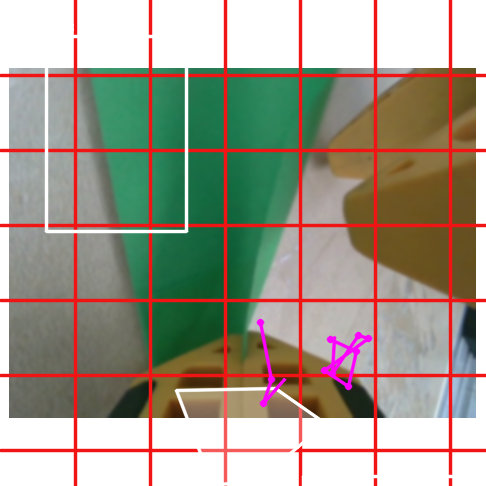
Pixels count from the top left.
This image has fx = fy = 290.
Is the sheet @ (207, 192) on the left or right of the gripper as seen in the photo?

left

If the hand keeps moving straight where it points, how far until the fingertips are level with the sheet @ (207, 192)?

roughly 2.4 centimeters

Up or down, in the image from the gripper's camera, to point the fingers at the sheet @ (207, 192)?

up

